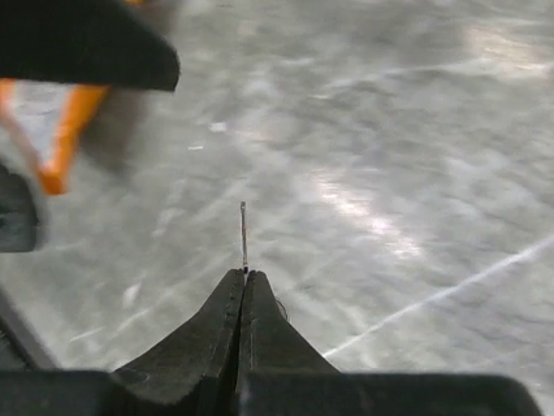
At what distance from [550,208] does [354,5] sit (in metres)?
0.126

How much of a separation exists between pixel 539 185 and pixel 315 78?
0.377 ft

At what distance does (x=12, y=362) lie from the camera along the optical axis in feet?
1.491

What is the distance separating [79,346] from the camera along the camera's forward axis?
1.296 ft

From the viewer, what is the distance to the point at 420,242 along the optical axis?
0.775 feet

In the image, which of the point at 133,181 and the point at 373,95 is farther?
the point at 133,181

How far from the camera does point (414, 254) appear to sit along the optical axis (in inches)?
9.38

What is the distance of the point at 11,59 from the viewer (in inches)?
6.09

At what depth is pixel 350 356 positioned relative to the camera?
0.859ft

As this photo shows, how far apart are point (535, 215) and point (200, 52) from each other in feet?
0.648

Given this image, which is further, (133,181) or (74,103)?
(133,181)

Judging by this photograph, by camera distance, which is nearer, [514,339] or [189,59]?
[514,339]

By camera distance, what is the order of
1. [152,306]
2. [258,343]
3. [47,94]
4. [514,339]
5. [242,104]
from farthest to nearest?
[152,306] → [47,94] → [242,104] → [514,339] → [258,343]

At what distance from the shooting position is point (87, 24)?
146 millimetres

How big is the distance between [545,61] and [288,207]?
13.5cm

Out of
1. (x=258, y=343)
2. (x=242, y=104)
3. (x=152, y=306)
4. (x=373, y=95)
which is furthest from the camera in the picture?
(x=152, y=306)

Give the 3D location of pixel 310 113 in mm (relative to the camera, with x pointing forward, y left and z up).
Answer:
(262, -17, 48)

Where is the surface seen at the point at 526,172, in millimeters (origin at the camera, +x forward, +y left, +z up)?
(210, -101, 14)

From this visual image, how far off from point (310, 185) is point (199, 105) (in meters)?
0.088

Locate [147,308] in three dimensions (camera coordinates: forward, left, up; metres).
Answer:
(0.345, 0.088, -0.069)

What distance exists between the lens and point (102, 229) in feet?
1.198

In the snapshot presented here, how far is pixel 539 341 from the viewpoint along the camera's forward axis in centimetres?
21.2

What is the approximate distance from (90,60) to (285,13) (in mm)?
140
